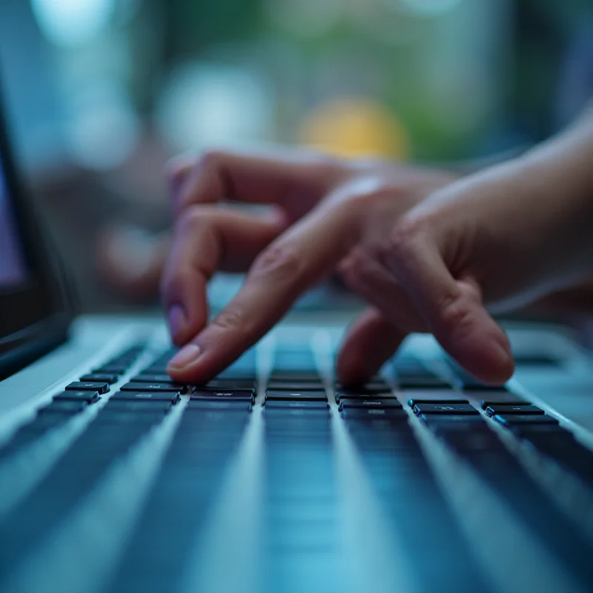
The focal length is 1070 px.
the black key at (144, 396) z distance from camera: 10 in.
